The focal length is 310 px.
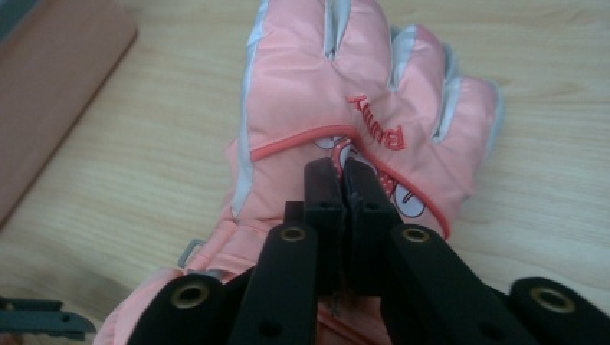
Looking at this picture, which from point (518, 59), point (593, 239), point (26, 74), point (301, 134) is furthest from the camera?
point (26, 74)

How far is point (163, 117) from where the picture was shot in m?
0.25

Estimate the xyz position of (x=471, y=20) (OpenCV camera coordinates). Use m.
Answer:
(0.118, -0.108, 0.220)

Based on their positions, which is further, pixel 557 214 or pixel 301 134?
pixel 557 214

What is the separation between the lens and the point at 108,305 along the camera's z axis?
18.4cm

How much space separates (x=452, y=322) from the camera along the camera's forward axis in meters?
0.05

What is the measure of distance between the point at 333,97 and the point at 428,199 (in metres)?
0.05

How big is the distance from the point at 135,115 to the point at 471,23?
0.866 feet

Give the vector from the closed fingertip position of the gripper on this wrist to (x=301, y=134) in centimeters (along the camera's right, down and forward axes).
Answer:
(-1.0, -2.0, 0.0)

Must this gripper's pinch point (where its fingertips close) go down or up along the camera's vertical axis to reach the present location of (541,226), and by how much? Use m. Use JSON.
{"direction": "down", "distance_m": 0.020}

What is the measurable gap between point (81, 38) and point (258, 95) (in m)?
0.23

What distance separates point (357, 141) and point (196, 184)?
0.13 meters

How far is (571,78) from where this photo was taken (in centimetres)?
18.3

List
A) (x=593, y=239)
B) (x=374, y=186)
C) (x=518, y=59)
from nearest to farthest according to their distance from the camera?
1. (x=374, y=186)
2. (x=593, y=239)
3. (x=518, y=59)

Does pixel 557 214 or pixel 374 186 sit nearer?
pixel 374 186

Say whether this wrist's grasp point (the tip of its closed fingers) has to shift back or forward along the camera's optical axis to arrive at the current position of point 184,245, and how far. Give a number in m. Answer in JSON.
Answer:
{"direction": "forward", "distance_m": 0.078}

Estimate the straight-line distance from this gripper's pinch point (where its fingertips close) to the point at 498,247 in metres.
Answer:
0.10

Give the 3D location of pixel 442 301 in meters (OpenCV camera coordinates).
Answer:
(0.023, 0.022, 0.052)

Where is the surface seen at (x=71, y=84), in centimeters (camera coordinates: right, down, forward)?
(-19.1, -7.2, 25.4)

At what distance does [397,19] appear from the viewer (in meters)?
0.24

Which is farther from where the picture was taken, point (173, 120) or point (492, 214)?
point (173, 120)

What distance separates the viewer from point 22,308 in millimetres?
147

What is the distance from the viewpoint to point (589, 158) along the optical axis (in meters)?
0.16

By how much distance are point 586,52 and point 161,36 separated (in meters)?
0.33

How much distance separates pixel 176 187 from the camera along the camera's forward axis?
0.21m

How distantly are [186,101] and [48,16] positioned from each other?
0.11 meters

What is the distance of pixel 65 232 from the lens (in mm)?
216
